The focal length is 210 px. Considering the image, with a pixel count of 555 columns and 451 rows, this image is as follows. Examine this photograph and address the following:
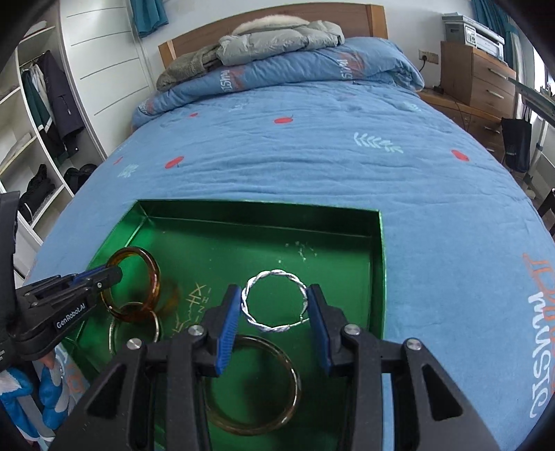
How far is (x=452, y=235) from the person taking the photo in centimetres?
16.8

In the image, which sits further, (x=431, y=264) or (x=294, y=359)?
(x=431, y=264)

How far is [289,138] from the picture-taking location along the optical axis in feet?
1.18

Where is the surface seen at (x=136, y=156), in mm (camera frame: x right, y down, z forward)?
(-404, -225, 500)

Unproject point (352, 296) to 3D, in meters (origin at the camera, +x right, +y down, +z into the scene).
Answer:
(0.061, 0.049, 0.154)

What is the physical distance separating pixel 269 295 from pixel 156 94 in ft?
4.07

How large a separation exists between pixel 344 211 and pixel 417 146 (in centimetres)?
26.8

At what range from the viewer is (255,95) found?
67.4 cm

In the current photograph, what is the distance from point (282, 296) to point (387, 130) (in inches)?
15.01

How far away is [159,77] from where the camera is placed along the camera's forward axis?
0.77 metres

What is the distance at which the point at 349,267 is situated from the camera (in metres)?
0.17

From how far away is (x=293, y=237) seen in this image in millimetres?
201

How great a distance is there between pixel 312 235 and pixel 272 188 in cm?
10.0

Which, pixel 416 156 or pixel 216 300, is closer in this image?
pixel 216 300

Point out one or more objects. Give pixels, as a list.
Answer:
- twisted silver bracelet (271, 278)

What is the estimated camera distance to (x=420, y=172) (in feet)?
0.81

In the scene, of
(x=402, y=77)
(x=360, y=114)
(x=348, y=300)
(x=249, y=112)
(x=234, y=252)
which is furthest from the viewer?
(x=402, y=77)

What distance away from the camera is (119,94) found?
3.119ft
